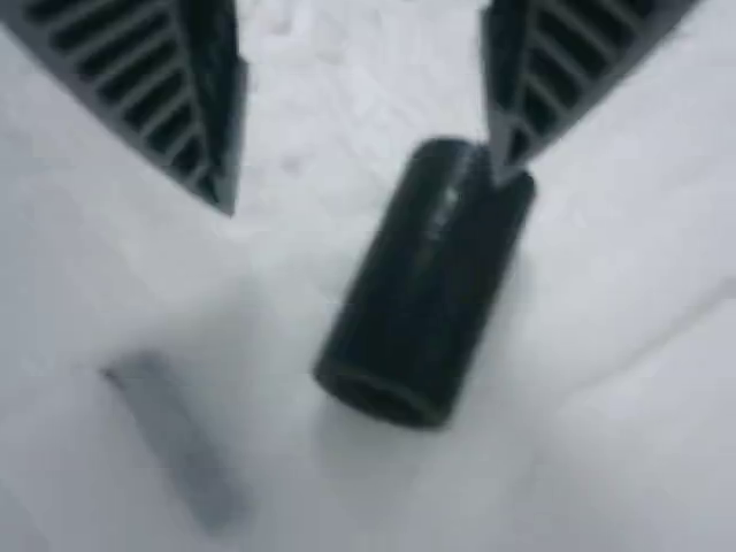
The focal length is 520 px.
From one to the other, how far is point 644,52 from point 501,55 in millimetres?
19

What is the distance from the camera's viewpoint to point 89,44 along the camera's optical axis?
60 mm

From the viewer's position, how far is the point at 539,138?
0.077 metres

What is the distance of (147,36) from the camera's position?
63 mm

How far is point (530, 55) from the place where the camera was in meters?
0.068

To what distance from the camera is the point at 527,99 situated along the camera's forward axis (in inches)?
2.96

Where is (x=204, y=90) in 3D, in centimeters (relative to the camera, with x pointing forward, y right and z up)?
(7.5, -2.3, 2.6)

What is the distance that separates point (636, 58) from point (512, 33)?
0.016 meters

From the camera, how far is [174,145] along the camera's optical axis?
83 millimetres

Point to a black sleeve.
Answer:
(428, 282)

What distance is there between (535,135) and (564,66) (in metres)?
0.012

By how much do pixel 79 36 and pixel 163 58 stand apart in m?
0.010

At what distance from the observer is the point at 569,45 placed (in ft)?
0.211

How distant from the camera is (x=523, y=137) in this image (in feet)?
0.267

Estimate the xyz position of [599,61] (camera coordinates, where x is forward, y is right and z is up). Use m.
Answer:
(0.064, 0.029, 0.025)
